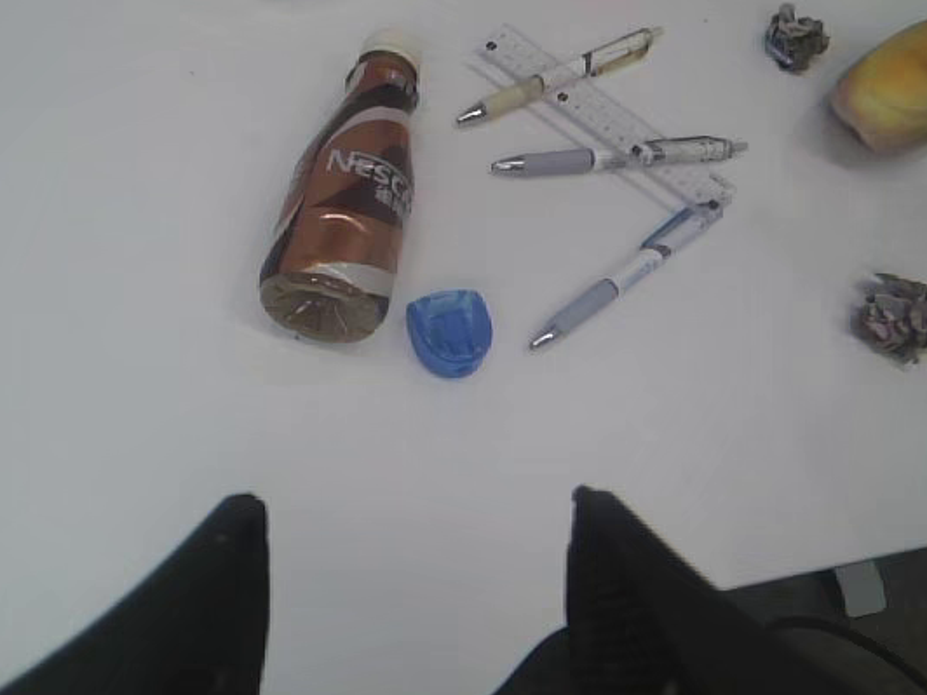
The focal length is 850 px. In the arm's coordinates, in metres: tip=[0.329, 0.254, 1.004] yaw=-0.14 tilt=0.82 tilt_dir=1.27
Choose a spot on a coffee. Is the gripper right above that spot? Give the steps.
Coffee: at (347, 220)
Where the gripper would land: (306, 671)
Offset right in the picture ≈ 0.004 m
Offset up in the picture ≈ 0.174 m
Picture right, in the arm's axes = (cos(yaw), sin(yaw)) = (cos(-0.14), sin(-0.14)) = (0.990, -0.140)
Picture up, in the arm's axes = (-sin(yaw), cos(yaw)) = (0.140, 0.990)
Move = offset right * picture right + offset up * picture up = 0.004 * (0.990, -0.140) + 0.174 * (0.140, 0.990) = (0.028, 0.172) m
Goal = tip + move = (0.329, 0.254) + (0.028, 0.172) = (0.357, 0.426) m
Distance to move = sqrt(0.028^2 + 0.172^2) = 0.174 m
Lined up (within 0.02 m)? 0.174 >= 0.02, so no
